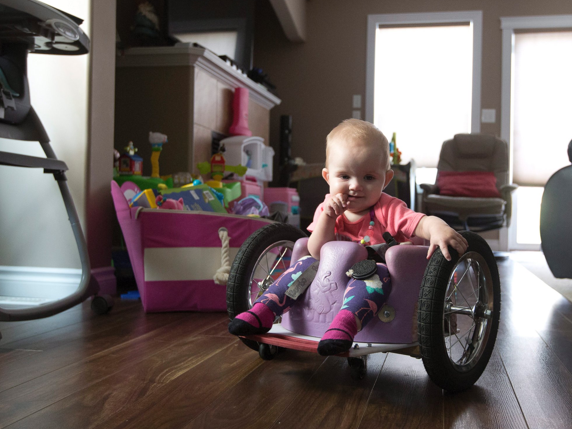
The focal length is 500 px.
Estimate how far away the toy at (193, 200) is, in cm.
195.4
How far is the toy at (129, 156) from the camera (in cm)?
232.6
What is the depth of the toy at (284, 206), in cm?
357.0
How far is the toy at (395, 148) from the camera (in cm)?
427.0
